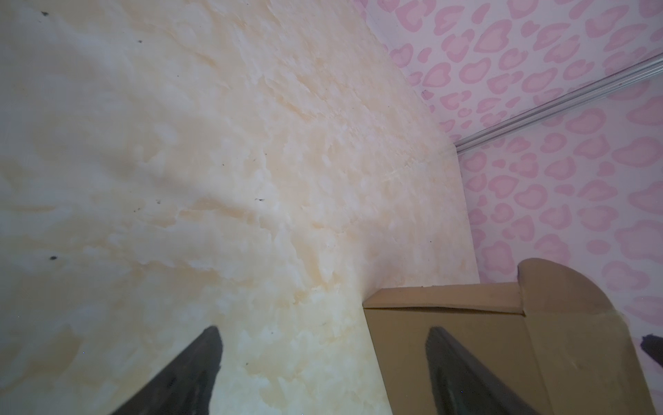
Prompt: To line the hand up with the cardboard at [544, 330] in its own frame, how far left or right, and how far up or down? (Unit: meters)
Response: Right: 0.156 m; down: 0.060 m

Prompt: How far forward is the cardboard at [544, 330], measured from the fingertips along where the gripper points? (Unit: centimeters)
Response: 4.7 cm

